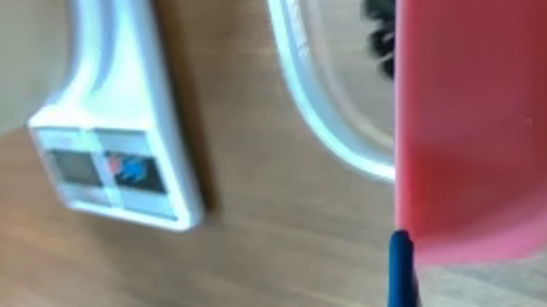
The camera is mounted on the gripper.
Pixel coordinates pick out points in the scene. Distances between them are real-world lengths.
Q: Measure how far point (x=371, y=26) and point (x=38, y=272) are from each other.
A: 51.9 cm.
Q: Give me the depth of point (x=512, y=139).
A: 11.4 cm.
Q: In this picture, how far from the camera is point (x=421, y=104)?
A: 11.5 cm.
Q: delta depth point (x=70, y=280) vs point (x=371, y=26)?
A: 39.0 cm.
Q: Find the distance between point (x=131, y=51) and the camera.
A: 37.6 cm.
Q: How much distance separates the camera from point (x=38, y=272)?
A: 65.4 cm.
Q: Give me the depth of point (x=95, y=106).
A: 42.2 cm.
